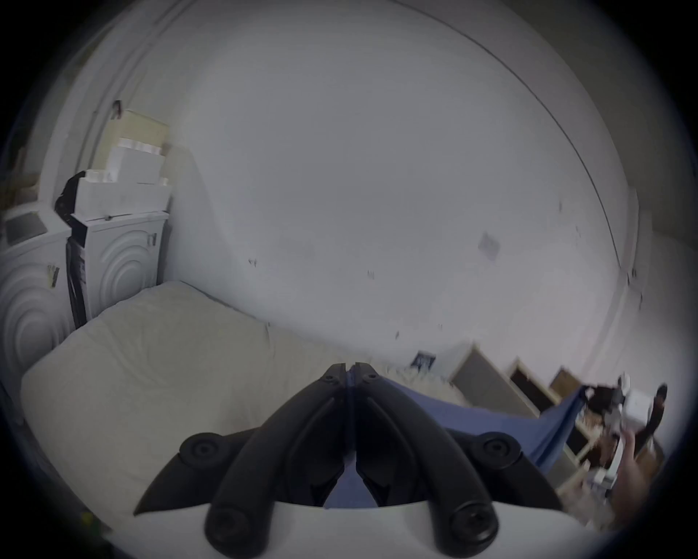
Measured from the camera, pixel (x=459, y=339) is 134.1 cm away.
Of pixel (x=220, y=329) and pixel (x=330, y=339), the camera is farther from pixel (x=330, y=339).
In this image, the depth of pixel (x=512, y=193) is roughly 108.7 cm.
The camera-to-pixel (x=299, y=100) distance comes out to 85.2 cm.
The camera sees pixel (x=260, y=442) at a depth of 4.6 cm.
